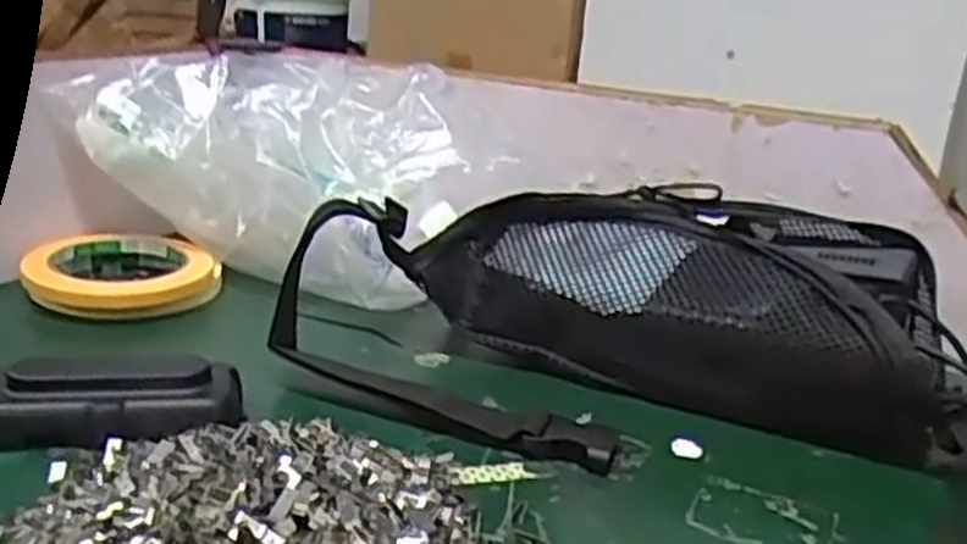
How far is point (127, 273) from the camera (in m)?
0.584
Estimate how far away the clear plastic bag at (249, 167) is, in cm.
59.3
